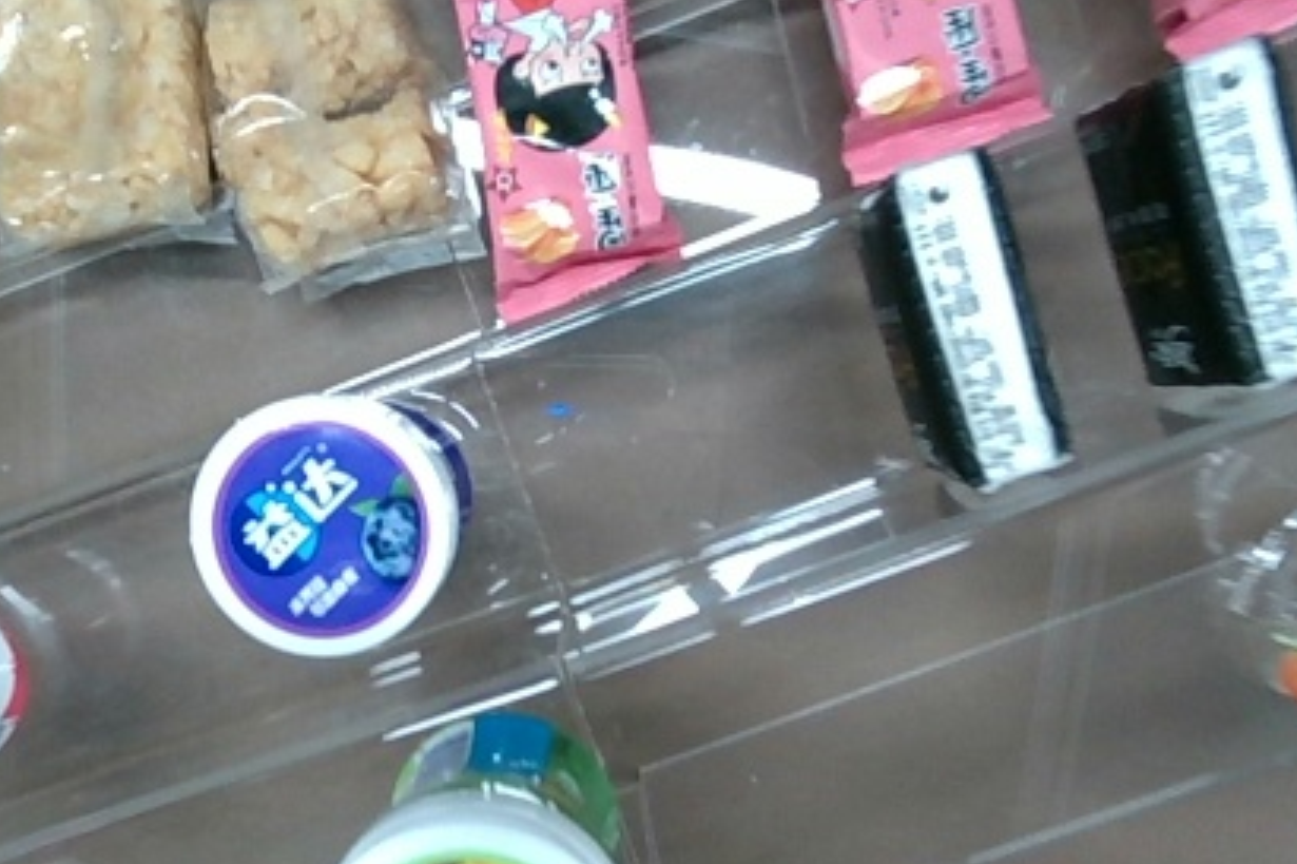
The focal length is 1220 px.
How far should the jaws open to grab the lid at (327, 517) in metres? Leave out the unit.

0.056

